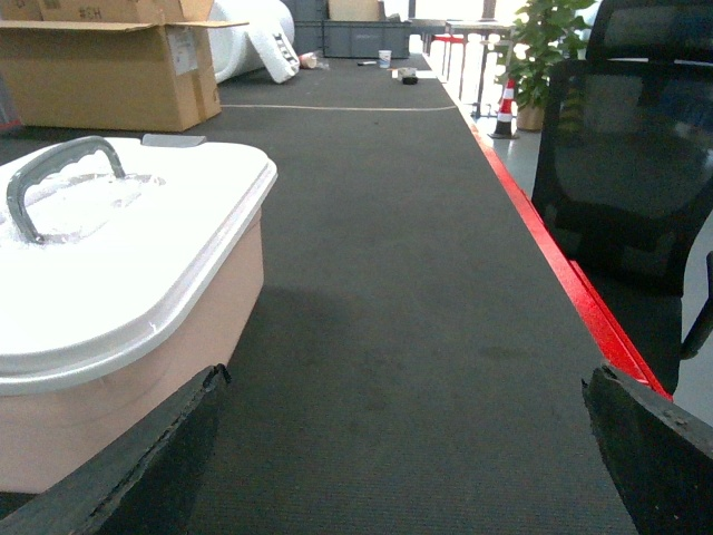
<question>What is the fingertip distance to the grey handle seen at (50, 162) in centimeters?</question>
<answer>34.3 centimeters.</answer>
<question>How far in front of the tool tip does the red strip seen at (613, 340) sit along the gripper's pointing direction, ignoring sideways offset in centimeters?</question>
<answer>28.5 centimeters.</answer>
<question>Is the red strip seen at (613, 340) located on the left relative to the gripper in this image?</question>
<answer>No.</answer>
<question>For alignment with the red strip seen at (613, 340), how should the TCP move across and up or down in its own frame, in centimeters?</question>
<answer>Right: 24.0 centimeters, then down: 21.1 centimeters.</answer>
